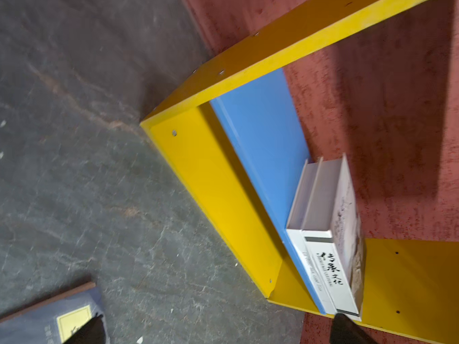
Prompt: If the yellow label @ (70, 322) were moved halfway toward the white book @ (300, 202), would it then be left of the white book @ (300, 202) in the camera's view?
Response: yes

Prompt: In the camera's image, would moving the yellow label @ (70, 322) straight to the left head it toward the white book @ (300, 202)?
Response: no

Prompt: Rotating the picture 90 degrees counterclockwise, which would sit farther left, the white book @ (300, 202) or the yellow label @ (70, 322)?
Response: the white book

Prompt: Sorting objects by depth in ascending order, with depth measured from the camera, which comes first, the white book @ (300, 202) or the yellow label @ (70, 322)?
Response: the yellow label

